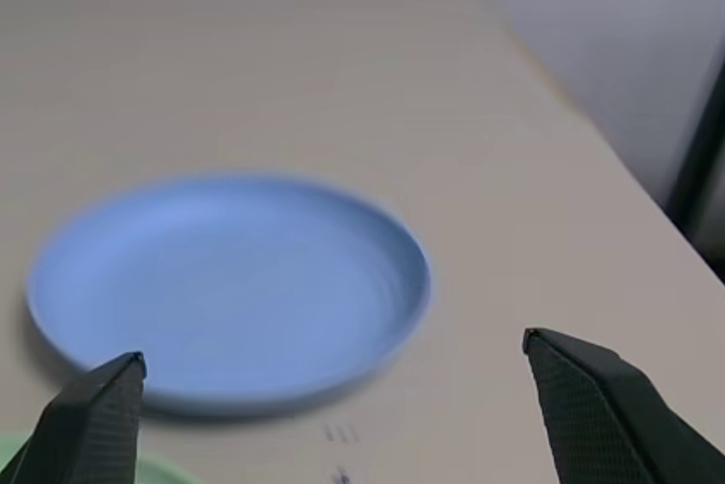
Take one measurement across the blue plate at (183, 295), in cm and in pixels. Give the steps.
Physical span ~ 18.5 cm
Edge pixels: (28, 295), (428, 295)
Span in the image = 428 - 28 = 400 px
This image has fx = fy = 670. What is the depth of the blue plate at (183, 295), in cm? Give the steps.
Depth = focal length * physical span / span in the image = 670 * 18.5 / 400 = 31.0 cm
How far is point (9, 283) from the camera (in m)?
0.350
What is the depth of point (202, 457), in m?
0.261
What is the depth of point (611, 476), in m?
0.090
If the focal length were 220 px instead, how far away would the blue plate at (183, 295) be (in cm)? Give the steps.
Depth = focal length * physical span / span in the image = 220 * 18.5 / 400 = 10.2 cm
